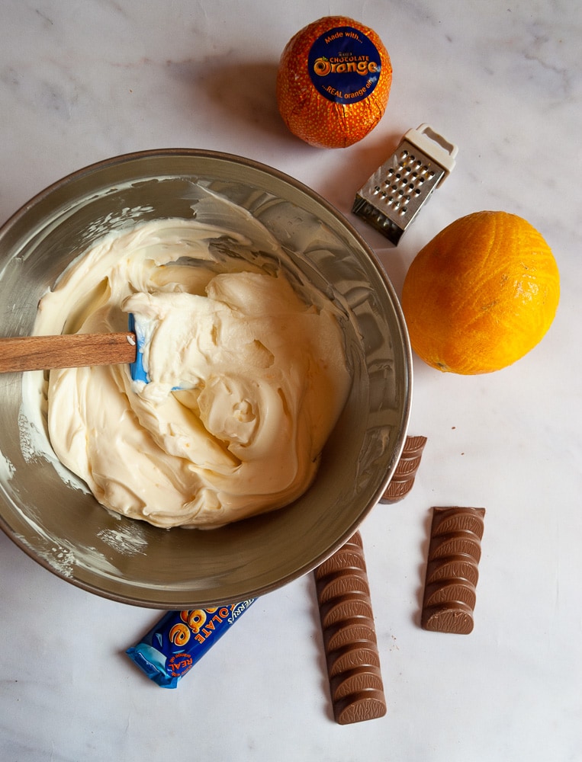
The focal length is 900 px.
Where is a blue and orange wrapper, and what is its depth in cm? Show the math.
Location: (182, 641)
Edge pixels: (141, 668), (255, 598)
Apparent size = sqrt((255 - 141)**2 + (668 - 598)**2) = 134 px
Physical size ~ 6.8 cm
Depth = focal length * physical size / apparent size = 900 * 6.8 / 134 = 45.7 cm
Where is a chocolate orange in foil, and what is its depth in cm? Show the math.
Location: (333, 81)
Edge pixels: (321, 147), (345, 16)
Apparent size = sqrt((345 - 321)**2 + (147 - 16)**2) = 133 px
Physical size ~ 6.5 cm
Depth = focal length * physical size / apparent size = 900 * 6.5 / 133 = 44.0 cm
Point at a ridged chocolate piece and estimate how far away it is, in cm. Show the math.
Location: (349, 635)
Edge pixels: (342, 547), (358, 721)
Apparent size = sqrt((358 - 342)**2 + (721 - 547)**2) = 175 px
Physical size ~ 9.0 cm
Depth = focal length * physical size / apparent size = 900 * 9.0 / 175 = 46.3 cm
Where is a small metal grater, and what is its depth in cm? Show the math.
Location: (405, 182)
Edge pixels: (371, 225), (442, 136)
Apparent size = sqrt((442 - 371)**2 + (225 - 136)**2) = 114 px
Physical size ~ 5.7 cm
Depth = focal length * physical size / apparent size = 900 * 5.7 / 114 = 45.0 cm
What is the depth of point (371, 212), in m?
0.464
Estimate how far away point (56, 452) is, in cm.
43.8
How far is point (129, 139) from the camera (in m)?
0.473
